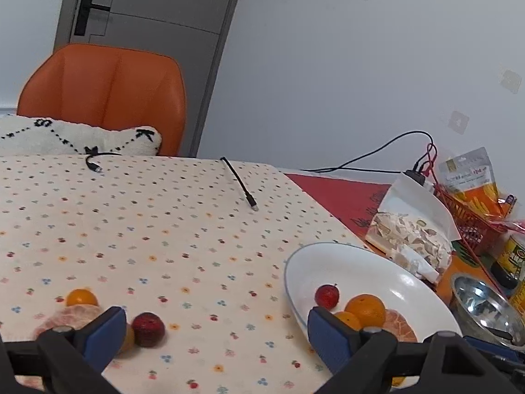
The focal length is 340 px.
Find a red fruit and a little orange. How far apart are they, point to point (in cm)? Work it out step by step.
Red fruit: at (148, 328), depth: about 23.3 cm
Little orange: at (81, 296), depth: about 23.6 cm
Difference across the image: about 5.5 cm
Depth difference = 23.6 - 23.3 = 0.3 cm
Distance = sqrt(difference across the image^2 + depth difference^2) = sqrt(5.5^2 + 0.3^2) = 5.5 cm
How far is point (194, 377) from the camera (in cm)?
22.6
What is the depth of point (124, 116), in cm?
88.5
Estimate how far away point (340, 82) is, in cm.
106.3
